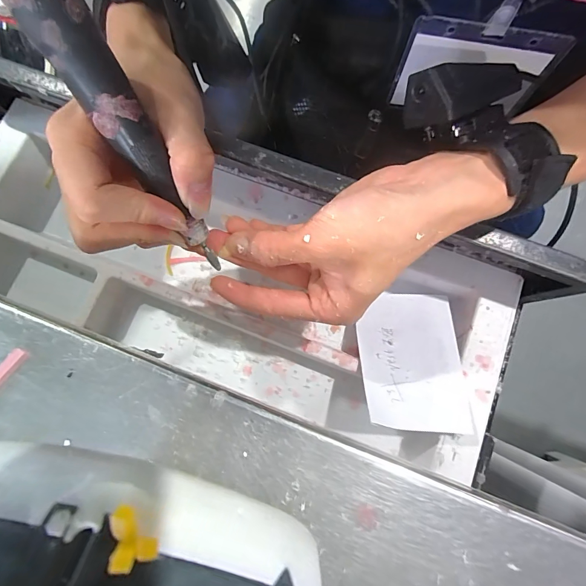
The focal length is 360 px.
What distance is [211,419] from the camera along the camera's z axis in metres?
0.130

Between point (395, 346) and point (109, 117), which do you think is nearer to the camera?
point (109, 117)

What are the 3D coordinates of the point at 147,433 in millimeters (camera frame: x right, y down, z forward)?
(-51, 49, 128)

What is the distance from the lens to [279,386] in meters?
0.297

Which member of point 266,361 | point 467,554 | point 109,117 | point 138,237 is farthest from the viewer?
point 266,361

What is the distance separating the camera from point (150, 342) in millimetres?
301

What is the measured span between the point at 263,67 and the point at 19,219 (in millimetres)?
270

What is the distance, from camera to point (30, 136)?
11.69 inches

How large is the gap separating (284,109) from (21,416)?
1.074ft

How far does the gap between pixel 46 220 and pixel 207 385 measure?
288 mm

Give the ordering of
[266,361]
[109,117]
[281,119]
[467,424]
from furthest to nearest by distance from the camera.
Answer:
[281,119], [266,361], [467,424], [109,117]

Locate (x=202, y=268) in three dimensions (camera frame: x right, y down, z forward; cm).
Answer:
(-8.0, -2.3, 31.3)

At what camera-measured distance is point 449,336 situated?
27.8 centimetres

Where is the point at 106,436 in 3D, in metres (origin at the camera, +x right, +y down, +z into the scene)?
(-0.065, 0.050, 0.127)

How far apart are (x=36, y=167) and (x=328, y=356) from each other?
30.5 cm

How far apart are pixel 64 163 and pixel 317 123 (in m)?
0.237

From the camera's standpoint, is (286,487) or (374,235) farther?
(374,235)

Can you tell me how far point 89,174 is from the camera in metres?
0.154

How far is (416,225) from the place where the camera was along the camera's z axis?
0.588 ft

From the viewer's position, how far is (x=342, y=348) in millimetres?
303

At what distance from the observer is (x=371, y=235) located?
181 mm

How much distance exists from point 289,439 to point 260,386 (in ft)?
0.560

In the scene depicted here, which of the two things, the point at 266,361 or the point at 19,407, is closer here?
the point at 19,407
